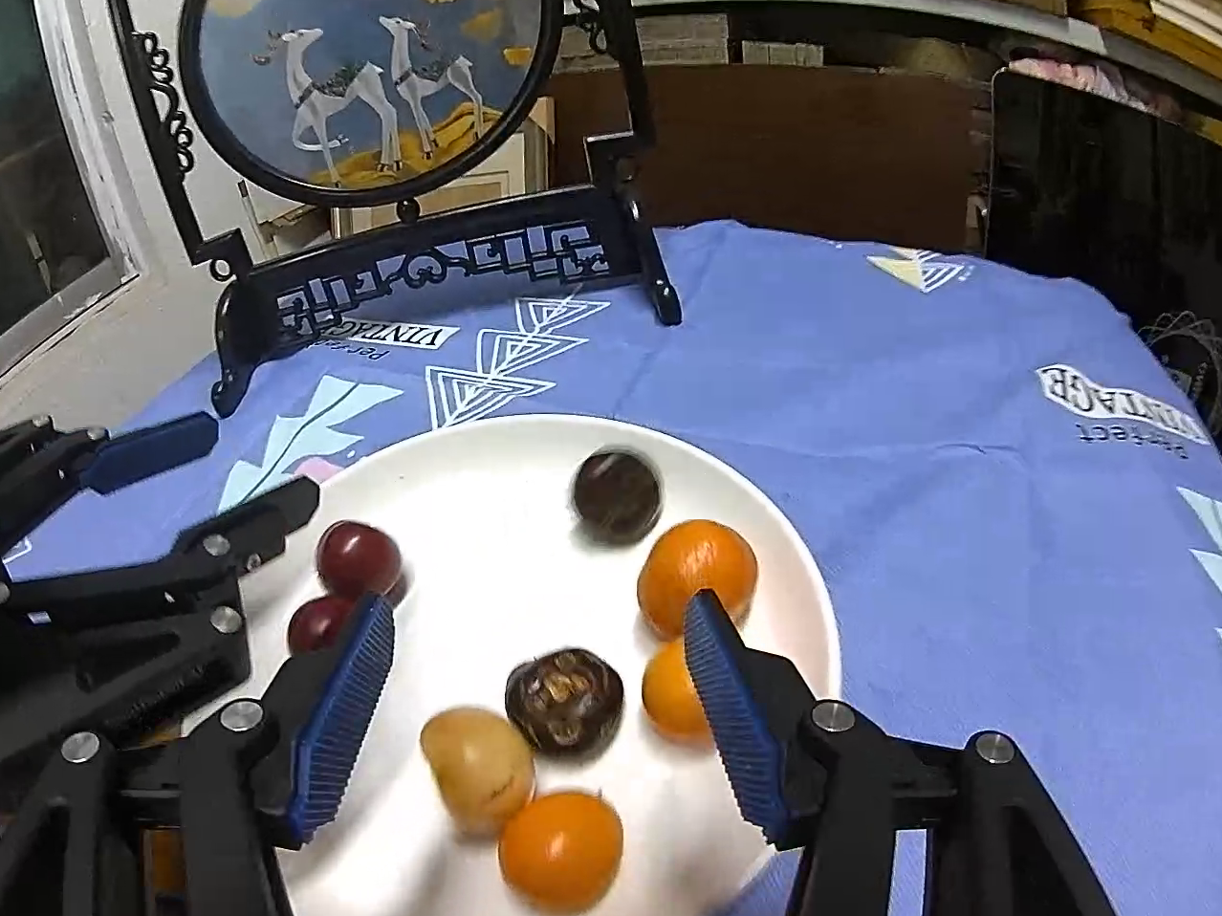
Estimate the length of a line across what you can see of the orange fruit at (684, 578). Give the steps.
Real size ≈ 4.4 cm
Endpoints: (637, 588), (757, 564)
Size in the image = √((757 − 637)² + (588 − 564)²) = 122 px
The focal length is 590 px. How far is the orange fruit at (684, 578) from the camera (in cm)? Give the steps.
Distance from the camera = focal length × real size / size in the image = 590 × 4.4 / 122 = 21.3 cm
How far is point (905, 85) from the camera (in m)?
0.718
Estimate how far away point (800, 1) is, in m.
0.763
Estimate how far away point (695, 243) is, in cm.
53.0
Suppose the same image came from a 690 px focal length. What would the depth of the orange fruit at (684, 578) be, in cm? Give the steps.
Distance from the camera = focal length × real size / size in the image = 690 × 4.4 / 122 = 24.9 cm
